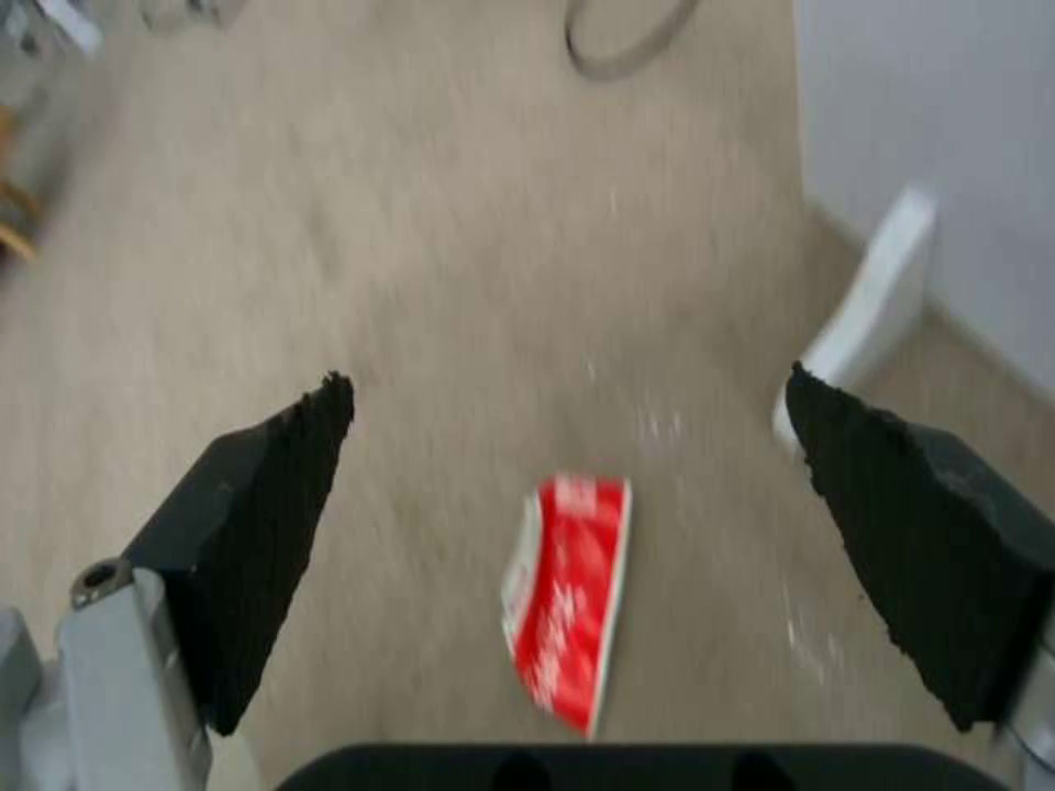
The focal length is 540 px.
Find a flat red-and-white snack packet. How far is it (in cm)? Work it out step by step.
Pixel: (573, 594)
Opposite edges: (502, 591), (618, 611)
Span in pixels = sqrt((618 - 502)^2 + (611 - 591)^2) = 118 px
Real span ≈ 10.0 cm
Depth = focal length * real span / span in pixels = 540 * 10.0 / 118 = 45.8 cm
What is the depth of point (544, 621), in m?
0.458
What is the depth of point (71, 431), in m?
1.011
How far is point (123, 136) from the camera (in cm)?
137.8
